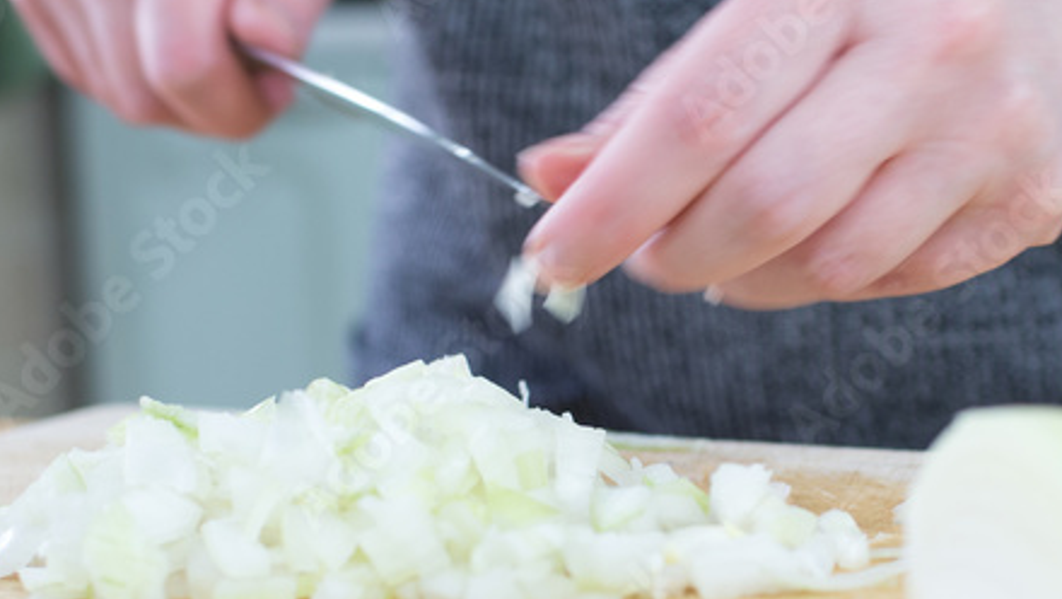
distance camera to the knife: 77.6 centimetres.
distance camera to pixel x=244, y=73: 84.3 centimetres.
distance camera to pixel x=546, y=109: 91.4 centimetres.
